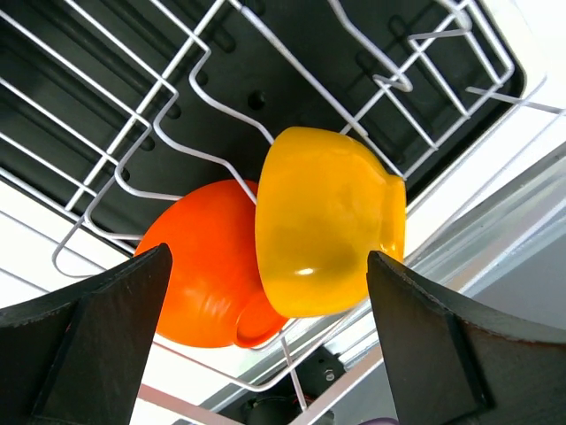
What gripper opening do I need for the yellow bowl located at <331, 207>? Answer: 0.074 m.
